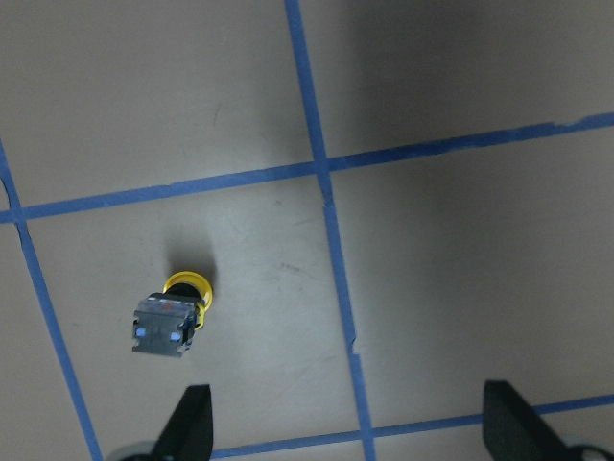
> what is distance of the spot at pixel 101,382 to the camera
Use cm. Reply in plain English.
Measured from the camera, the spot at pixel 101,382 is 38.5 centimetres away.
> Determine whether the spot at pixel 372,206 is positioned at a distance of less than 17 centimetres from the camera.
nope
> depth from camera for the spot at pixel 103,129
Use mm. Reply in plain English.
Seen from the camera, the spot at pixel 103,129 lies at a depth of 334 millimetres.
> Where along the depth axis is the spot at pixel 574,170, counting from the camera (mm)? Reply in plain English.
In camera coordinates, the spot at pixel 574,170 has a depth of 339 millimetres.
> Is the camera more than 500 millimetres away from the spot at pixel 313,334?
nope
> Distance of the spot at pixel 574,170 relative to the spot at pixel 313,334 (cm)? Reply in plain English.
As the crow flies, the spot at pixel 313,334 to the spot at pixel 574,170 is 24.2 centimetres.
